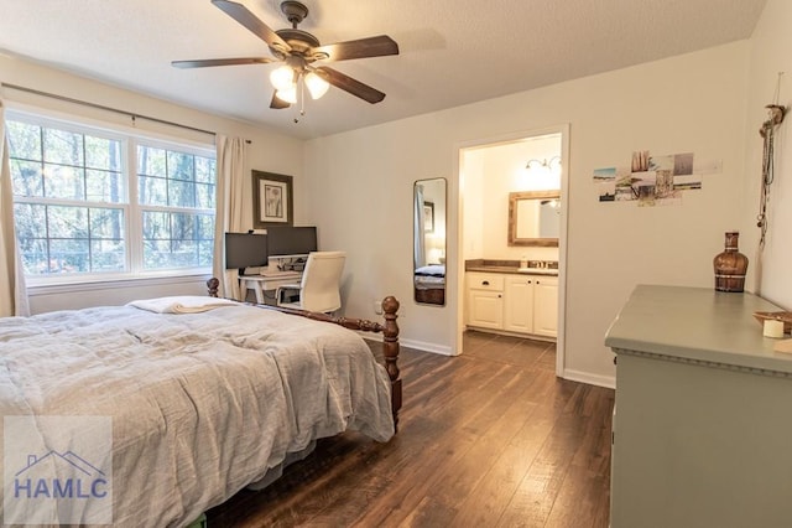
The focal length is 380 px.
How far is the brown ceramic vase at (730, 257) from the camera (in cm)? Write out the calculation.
Edges: (730, 231), (730, 292)
Real size ≈ 32.0 cm
Size in pixels = 292 − 231 = 61 px
Distance from the camera = focal length × real size ÷ size in pixels = 380 × 32.0 ÷ 61 = 199.3 cm
